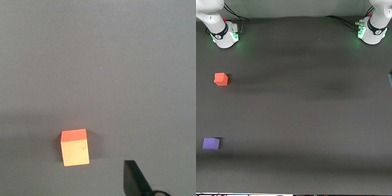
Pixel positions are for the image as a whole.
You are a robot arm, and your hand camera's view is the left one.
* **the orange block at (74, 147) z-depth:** 0.51m.
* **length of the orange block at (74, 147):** 0.09m.
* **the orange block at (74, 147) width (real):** 0.06m.
